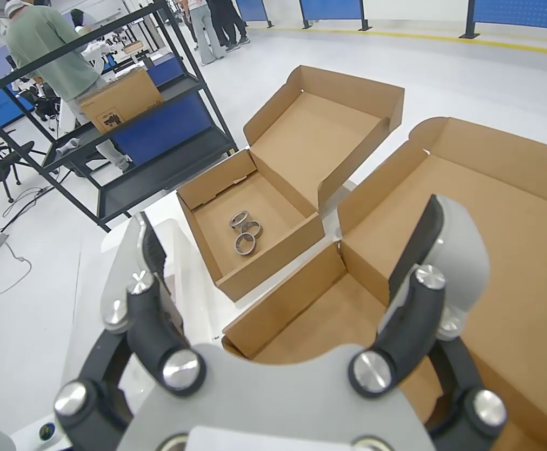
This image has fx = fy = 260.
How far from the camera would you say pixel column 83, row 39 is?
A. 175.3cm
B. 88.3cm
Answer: B
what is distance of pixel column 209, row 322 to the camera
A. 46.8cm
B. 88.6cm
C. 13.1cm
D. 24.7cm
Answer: A
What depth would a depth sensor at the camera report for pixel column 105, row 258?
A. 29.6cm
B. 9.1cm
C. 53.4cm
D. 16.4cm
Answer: C
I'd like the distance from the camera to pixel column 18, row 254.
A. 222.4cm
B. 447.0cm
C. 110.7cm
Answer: A
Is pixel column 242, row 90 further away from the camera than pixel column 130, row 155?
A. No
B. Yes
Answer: B
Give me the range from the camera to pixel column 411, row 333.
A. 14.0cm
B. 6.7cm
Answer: B
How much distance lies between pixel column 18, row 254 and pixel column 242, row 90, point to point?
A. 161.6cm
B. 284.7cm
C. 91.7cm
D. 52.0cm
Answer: B
